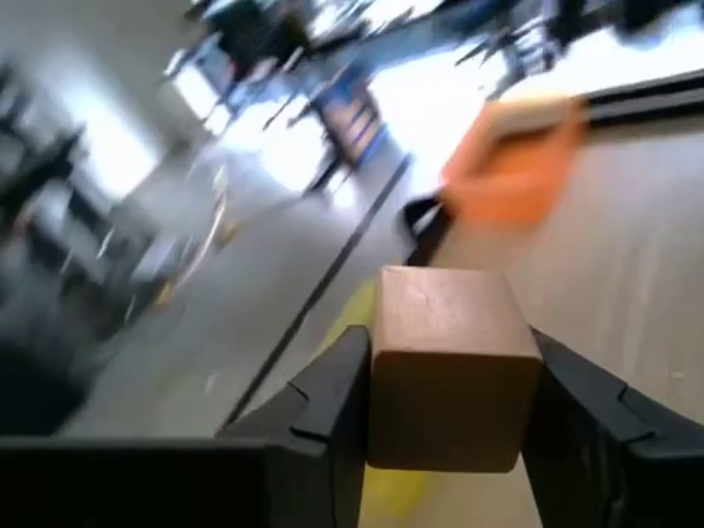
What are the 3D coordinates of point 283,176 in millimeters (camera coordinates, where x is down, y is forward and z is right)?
(-630, 3486, -487)

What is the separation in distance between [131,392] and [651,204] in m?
2.519

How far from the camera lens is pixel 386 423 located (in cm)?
8.7

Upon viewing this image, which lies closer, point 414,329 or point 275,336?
point 414,329

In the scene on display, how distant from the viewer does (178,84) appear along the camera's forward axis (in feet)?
13.836

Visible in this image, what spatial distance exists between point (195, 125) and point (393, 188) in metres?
2.562

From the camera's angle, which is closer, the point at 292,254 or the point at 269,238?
the point at 292,254

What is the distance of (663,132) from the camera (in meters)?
0.509

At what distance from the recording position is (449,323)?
88mm

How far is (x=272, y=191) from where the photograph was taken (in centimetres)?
337.8

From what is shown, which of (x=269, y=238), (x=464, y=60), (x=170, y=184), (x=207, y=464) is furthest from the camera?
(x=170, y=184)

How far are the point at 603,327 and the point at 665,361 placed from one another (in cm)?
5.5

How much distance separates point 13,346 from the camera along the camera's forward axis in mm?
2423

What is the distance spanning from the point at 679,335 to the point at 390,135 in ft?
9.562

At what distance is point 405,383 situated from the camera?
0.083 metres

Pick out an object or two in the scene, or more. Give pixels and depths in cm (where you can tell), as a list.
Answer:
- tan cube [443,365]: 8.1 cm
- orange bin [514,167]

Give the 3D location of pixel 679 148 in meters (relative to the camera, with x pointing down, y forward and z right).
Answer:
(-0.123, 0.481, 0.348)

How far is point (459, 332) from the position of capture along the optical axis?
8.5 cm
